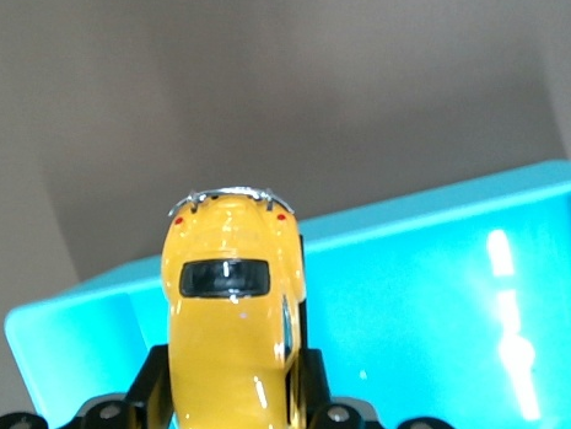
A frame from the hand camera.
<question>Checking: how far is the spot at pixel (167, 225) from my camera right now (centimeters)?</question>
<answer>~32.6 centimeters.</answer>
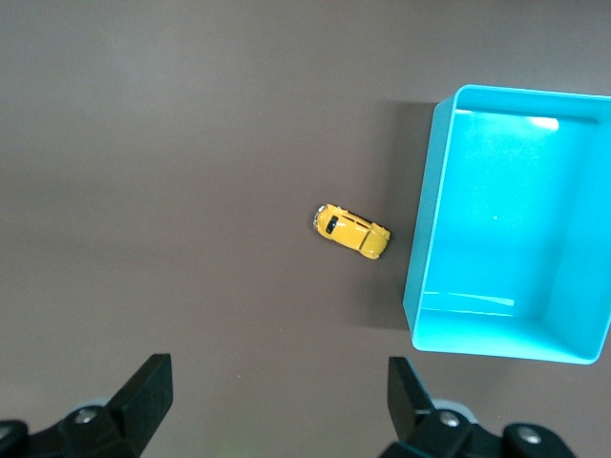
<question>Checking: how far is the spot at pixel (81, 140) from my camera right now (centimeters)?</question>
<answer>~51.3 centimeters.</answer>
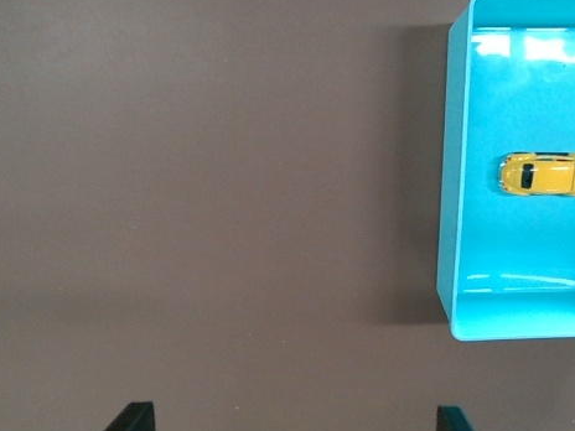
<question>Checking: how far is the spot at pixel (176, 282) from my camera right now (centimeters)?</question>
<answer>~56.6 centimeters.</answer>
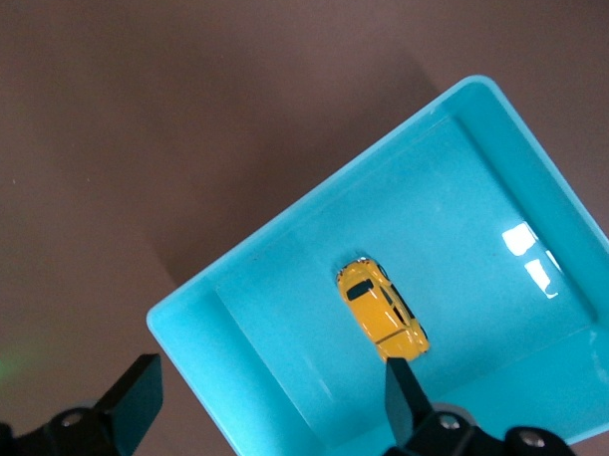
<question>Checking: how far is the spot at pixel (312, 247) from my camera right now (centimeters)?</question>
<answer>~38.3 centimeters.</answer>
